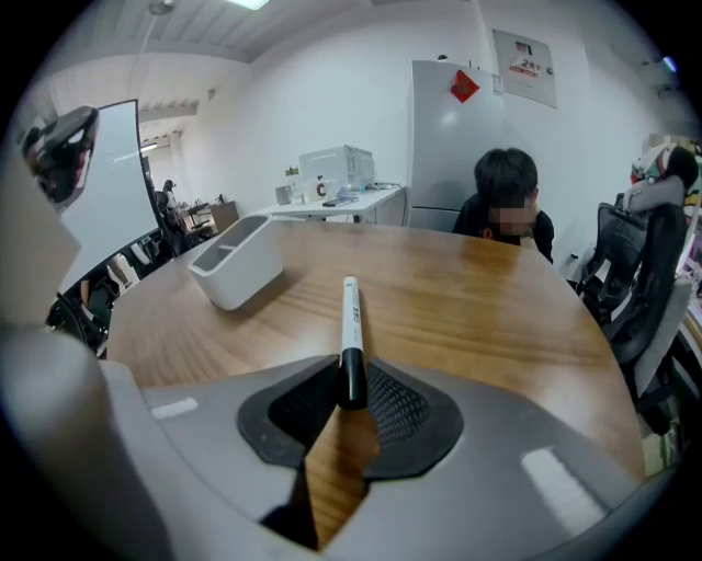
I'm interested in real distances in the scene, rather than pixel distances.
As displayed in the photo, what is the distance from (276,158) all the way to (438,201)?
1.998 metres

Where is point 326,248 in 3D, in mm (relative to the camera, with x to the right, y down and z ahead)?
(-56, -55, 330)

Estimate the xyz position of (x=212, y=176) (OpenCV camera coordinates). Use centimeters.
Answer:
(-271.5, -189.3, 230.7)

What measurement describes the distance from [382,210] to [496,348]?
4.547 ft

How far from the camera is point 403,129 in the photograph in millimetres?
1101

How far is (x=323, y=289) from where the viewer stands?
0.220 m

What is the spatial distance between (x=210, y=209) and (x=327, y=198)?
9.200ft

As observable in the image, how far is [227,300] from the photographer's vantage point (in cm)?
18.2

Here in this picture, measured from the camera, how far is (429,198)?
85.5 cm

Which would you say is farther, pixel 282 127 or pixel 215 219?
pixel 215 219

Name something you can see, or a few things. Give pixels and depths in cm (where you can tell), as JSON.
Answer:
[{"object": "pen holder", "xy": [235, 263], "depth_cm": 17.8}, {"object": "marker", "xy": [350, 323]}]

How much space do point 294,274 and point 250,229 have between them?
116mm

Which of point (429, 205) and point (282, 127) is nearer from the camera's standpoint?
point (429, 205)

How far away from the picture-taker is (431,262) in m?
0.261

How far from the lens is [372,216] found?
1.409 metres

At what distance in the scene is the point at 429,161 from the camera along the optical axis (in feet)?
2.433

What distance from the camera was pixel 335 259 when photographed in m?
0.289

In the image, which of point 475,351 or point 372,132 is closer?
point 475,351
